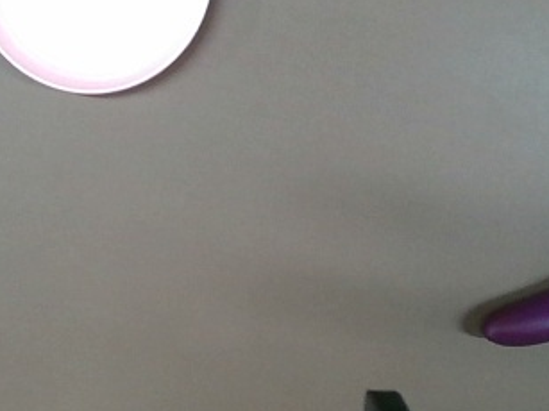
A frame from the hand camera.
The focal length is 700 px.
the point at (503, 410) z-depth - 26.2 in
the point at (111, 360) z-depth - 24.5 in
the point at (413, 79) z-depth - 23.5 in
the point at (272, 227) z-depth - 24.1 in
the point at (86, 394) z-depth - 24.7 in
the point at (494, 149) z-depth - 24.2 in
